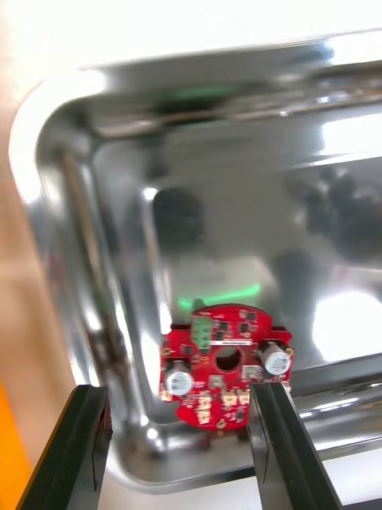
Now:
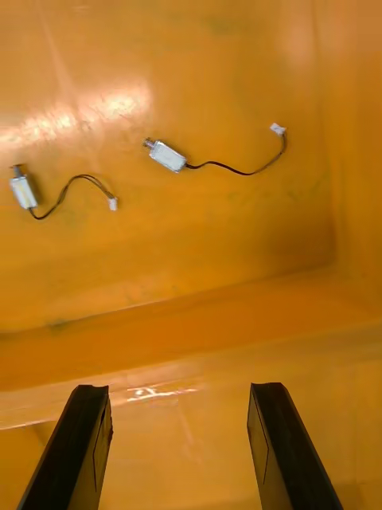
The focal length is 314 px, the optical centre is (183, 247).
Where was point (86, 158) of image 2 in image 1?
out of view
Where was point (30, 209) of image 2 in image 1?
out of view
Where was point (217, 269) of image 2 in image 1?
out of view
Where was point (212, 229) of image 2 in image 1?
out of view
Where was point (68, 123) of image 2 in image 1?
out of view
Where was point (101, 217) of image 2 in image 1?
out of view
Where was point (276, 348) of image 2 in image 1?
out of view
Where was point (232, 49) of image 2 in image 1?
out of view
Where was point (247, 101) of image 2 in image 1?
out of view
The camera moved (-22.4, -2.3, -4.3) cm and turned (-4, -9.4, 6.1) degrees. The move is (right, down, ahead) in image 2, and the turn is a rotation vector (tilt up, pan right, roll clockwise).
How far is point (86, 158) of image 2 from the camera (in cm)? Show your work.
Same point in image 1: out of view, so can't triangulate
Depth by eye ≈ 20.8 cm
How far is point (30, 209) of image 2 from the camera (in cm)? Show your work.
Same point in image 1: out of view, so can't triangulate
Depth by eye ≈ 22.0 cm
